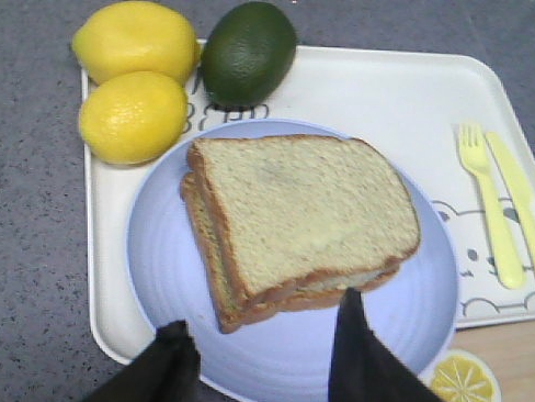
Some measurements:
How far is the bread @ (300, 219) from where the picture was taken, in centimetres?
The depth is 32.3 centimetres.

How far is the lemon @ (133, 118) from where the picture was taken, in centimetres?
The depth is 34.7 centimetres.

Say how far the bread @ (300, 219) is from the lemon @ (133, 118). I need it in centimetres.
My estimate is 12.8 centimetres.

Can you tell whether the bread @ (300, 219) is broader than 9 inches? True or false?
false

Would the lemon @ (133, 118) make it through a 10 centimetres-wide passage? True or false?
true

